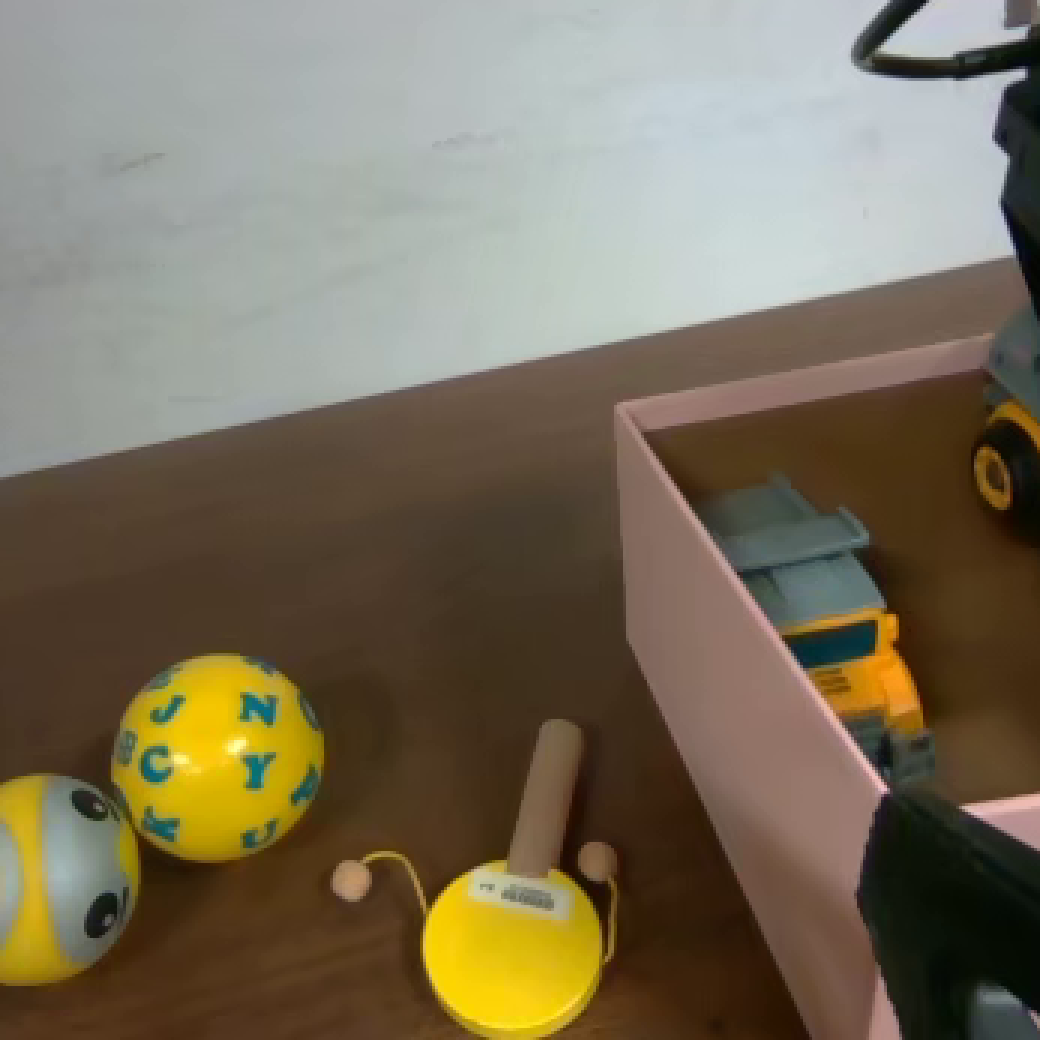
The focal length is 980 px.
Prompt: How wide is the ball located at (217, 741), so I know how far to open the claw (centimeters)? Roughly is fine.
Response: about 6 cm

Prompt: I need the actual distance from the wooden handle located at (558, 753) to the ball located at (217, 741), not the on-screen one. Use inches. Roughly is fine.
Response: about 4 in

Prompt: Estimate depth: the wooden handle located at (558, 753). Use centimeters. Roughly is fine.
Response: about 31 cm

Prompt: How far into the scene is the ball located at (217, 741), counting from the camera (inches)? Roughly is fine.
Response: about 11 in

